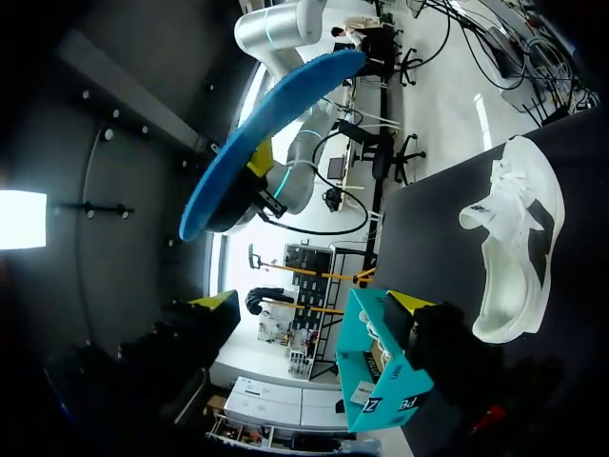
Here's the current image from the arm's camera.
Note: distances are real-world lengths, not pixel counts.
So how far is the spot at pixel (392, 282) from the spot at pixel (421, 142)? Approximately 1.96 metres.
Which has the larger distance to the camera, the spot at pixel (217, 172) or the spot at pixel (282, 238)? The spot at pixel (282, 238).
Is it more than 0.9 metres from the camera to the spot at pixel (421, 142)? Yep.
